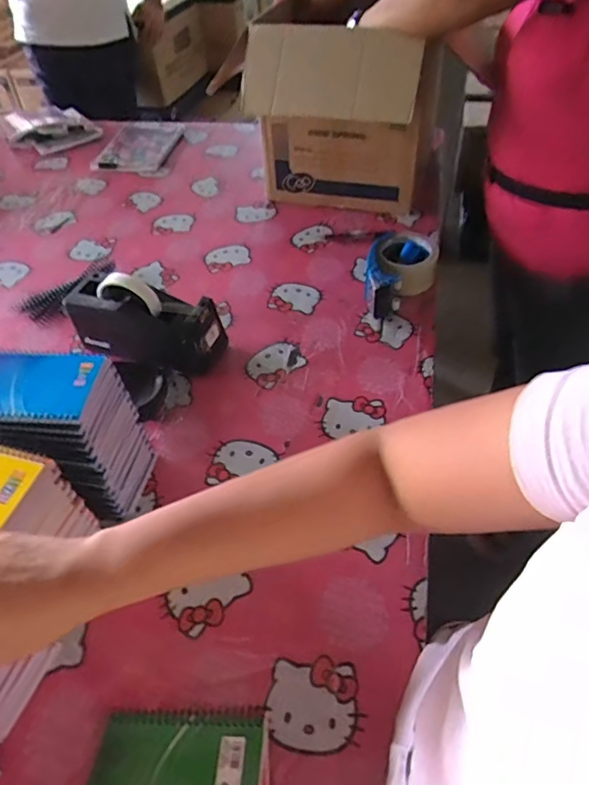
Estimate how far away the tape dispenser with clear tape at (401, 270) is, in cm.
82.2
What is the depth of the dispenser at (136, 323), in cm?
72.5
